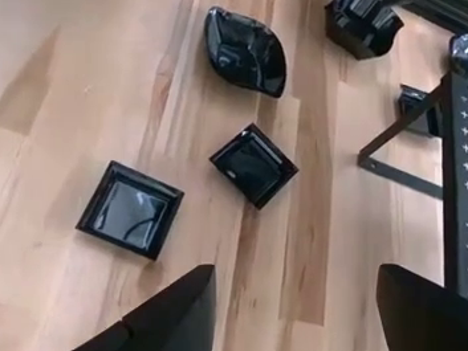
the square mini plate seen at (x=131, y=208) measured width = 0.061 metres
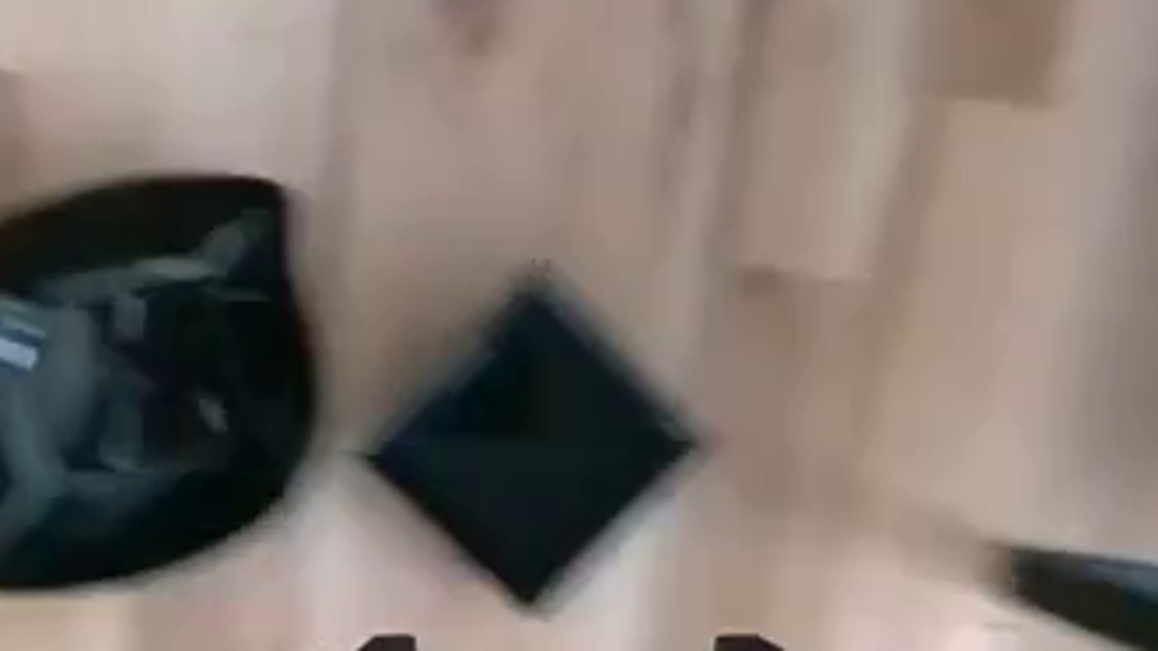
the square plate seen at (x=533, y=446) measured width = 0.059 metres
